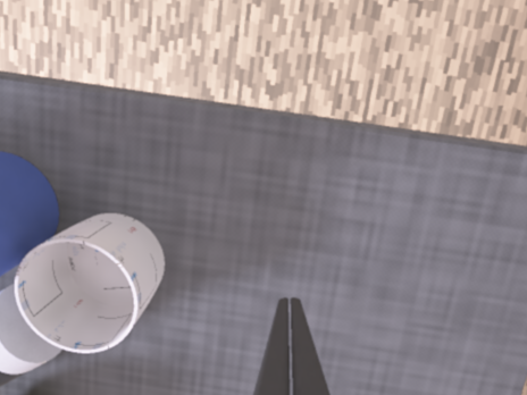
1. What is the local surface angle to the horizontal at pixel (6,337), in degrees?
89
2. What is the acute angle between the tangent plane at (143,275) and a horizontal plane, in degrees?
89
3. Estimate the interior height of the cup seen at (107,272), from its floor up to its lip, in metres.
0.041
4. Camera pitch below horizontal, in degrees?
72
